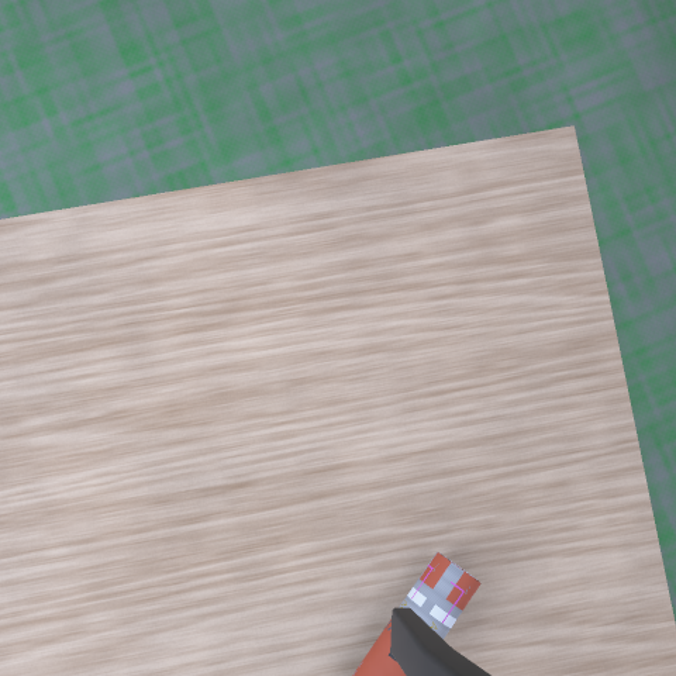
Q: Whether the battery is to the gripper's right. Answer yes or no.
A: yes
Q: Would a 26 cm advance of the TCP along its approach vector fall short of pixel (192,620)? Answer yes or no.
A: no
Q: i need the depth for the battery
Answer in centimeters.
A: In camera coordinates, the battery has a depth of 28.6 cm.
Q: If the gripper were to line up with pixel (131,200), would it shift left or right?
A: In this image, pixel (131,200) sits on the gripper's left.
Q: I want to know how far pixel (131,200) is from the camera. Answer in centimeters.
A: The range from the camera to pixel (131,200) is 30.8 cm.
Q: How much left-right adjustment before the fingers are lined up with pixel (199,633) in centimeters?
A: The left/right displacement of pixel (199,633) relative to the tool tip is 0.3 cm to the right.
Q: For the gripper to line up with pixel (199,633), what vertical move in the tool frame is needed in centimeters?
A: Seen from the wrist camera, pixel (199,633) sits off the gripper axis vertically, at 4.9 cm down.
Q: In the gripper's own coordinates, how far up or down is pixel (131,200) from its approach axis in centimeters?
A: Looking through the wrist camera, the vertical separation between the gripper's forward line and pixel (131,200) is 11.0 cm up.
